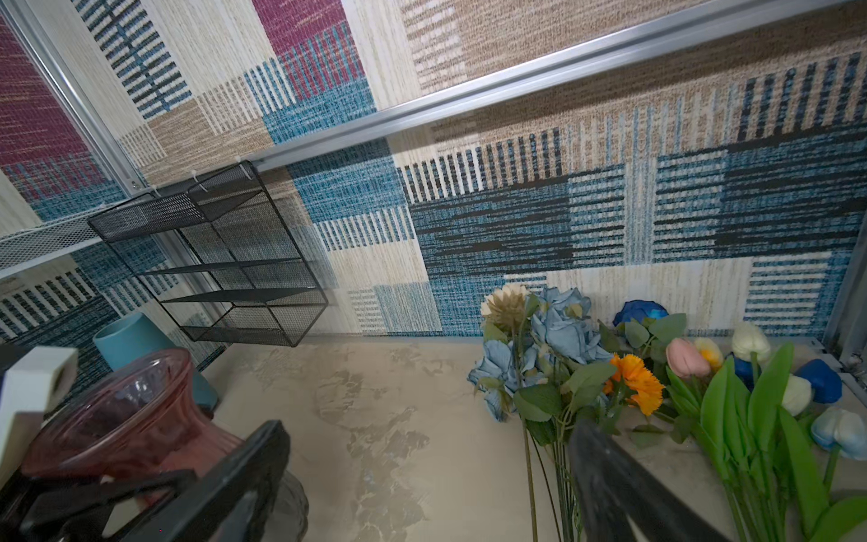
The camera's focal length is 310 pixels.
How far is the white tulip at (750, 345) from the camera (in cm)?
34.5
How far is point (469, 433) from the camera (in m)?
0.418
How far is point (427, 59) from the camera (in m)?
0.405
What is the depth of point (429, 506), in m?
0.357
